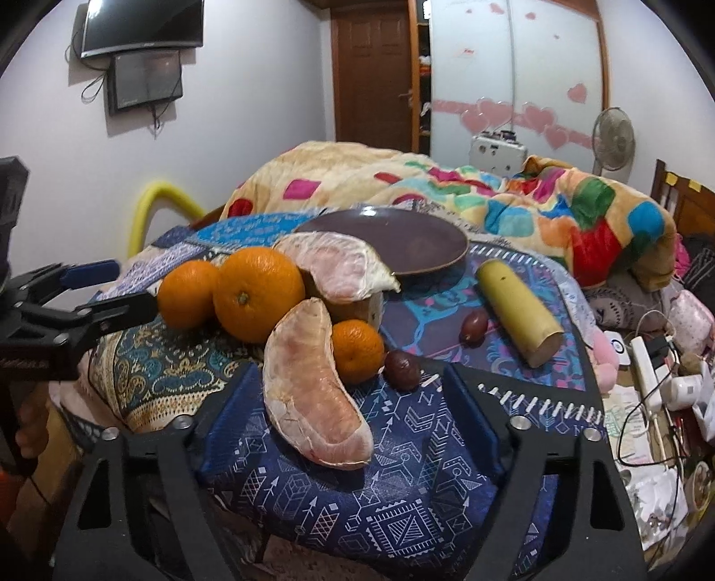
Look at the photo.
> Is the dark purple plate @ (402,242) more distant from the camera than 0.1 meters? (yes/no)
yes
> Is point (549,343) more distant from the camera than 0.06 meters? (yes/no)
yes
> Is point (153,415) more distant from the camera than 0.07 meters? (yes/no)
yes
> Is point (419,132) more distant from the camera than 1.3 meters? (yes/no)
yes
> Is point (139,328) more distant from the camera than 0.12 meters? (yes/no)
yes
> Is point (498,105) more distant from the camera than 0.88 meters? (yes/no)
yes
